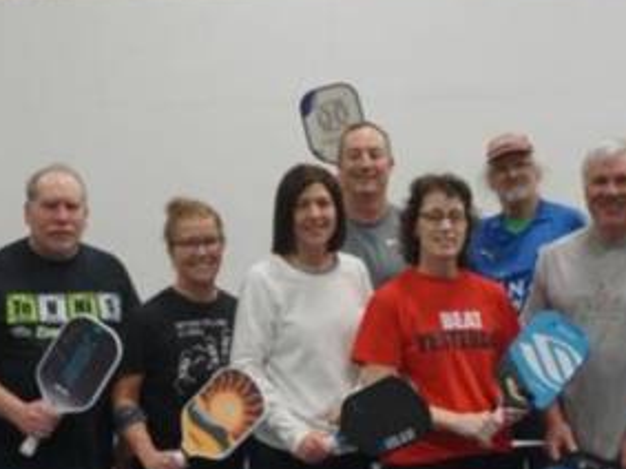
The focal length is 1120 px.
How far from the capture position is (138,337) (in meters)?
3.99

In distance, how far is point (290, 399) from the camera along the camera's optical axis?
3.94 m

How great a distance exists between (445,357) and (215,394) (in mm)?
815

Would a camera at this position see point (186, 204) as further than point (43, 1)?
No

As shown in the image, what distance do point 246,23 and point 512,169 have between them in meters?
9.76

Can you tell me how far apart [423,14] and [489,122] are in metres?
1.60

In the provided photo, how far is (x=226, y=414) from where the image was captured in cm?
377

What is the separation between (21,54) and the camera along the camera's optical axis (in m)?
14.0

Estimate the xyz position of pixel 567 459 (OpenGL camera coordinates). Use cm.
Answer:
(89, -79, -394)

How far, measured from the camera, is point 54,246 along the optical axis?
13.2 ft

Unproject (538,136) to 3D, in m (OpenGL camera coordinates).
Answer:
(2.85, 1.24, -14.41)

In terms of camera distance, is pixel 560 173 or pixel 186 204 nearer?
pixel 186 204

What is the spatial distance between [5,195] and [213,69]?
3.10m

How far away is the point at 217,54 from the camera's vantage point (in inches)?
558

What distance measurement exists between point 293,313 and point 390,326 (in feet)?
1.16

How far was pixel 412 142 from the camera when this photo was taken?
1428 centimetres

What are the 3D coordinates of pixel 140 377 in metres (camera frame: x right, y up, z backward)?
(-0.62, -0.51, -4.00)

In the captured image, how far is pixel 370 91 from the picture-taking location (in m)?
14.3

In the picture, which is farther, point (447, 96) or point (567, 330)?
point (447, 96)

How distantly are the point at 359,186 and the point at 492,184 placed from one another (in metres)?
0.63

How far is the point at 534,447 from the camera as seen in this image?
461 centimetres
